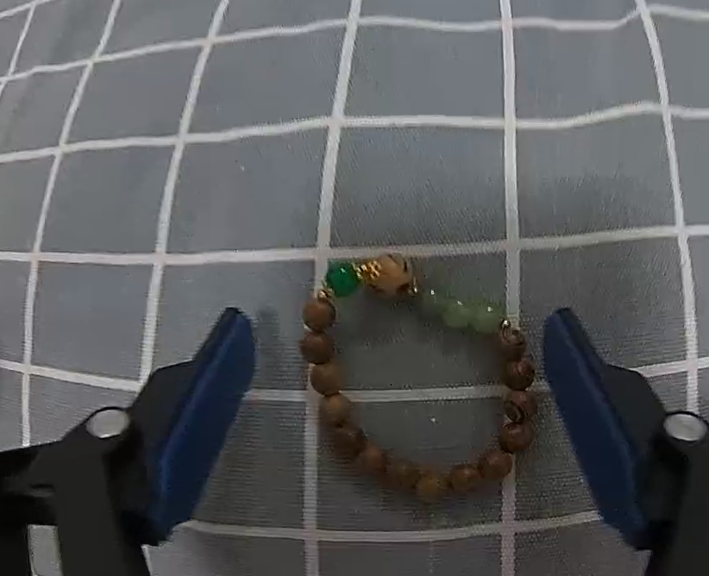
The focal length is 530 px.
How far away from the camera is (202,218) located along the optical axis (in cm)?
14.6

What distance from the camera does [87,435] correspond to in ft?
0.249

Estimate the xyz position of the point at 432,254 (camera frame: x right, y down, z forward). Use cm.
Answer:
(2.0, -0.8, 13.5)

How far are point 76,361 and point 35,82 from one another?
109 mm

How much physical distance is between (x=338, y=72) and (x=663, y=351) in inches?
4.77

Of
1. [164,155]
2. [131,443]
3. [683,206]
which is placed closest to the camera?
[131,443]

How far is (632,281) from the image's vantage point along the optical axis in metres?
0.125

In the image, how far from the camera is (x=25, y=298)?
153mm

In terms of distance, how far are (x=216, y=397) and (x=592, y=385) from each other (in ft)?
0.224

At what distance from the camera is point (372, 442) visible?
128 mm

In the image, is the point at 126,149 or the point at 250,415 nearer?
the point at 250,415

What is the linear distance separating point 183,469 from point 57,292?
0.330 ft

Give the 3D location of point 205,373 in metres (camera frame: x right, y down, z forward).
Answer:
(-0.028, 0.017, 0.096)

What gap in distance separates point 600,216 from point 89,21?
0.637ft

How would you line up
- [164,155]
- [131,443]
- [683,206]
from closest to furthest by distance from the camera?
[131,443]
[683,206]
[164,155]

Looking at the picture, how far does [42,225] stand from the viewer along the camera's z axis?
15.6 centimetres

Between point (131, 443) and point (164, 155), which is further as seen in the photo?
point (164, 155)

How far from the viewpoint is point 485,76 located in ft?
0.468

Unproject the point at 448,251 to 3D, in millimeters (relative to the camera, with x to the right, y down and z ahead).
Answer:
(24, -9, 134)

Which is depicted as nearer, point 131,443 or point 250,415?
point 131,443

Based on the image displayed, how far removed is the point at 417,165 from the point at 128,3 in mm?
131

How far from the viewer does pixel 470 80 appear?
143 millimetres

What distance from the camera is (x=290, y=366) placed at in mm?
135
